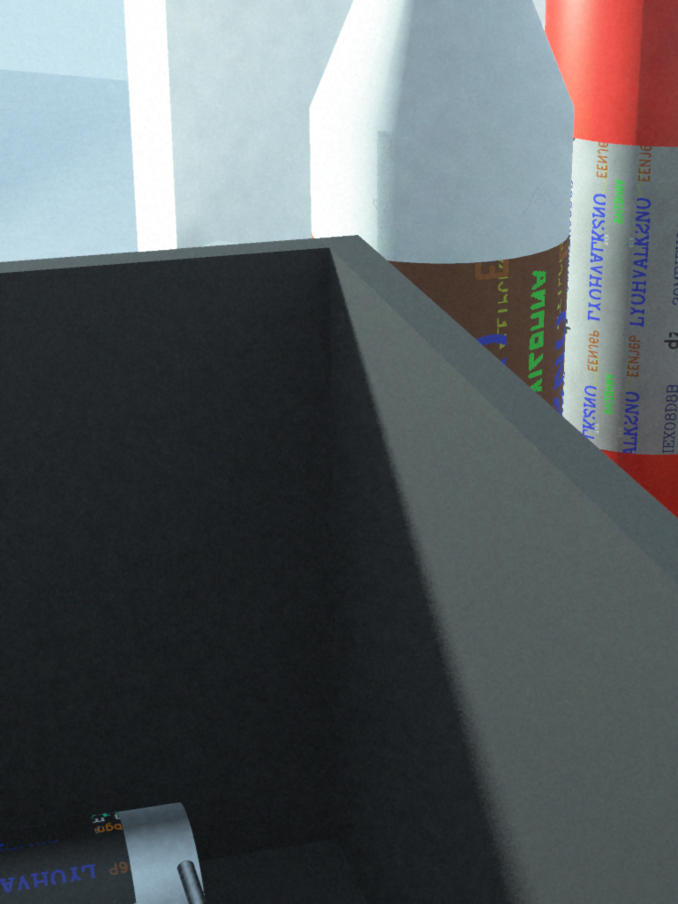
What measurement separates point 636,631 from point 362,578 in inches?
6.37

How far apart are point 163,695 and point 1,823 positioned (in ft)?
0.176

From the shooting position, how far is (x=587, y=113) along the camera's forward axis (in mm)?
587

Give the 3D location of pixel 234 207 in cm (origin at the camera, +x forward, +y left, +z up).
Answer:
(286.5, 18.0, 42.1)

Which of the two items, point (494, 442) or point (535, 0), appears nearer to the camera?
point (494, 442)

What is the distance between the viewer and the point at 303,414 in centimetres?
41.0

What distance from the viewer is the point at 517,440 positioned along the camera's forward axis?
0.283 m

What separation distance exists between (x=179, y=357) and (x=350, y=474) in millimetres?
50

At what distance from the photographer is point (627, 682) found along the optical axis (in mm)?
247

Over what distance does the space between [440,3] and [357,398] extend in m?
0.125

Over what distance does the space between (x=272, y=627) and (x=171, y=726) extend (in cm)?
3.7

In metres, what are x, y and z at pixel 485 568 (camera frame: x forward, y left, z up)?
(0.307, -0.027, -0.022)

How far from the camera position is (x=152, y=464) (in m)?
0.404

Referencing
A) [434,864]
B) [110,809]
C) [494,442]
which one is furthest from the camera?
[110,809]

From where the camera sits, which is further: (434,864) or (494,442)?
(434,864)

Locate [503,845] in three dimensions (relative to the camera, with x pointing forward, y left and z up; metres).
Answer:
(0.314, -0.031, -0.074)

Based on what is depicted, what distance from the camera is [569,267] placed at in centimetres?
61.1

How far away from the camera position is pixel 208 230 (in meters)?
2.810

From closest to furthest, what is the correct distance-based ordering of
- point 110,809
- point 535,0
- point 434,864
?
point 434,864 < point 110,809 < point 535,0

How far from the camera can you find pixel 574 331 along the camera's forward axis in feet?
2.025

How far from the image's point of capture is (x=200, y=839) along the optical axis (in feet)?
1.465

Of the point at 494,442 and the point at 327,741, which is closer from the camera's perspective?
the point at 494,442

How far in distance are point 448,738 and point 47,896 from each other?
0.314ft
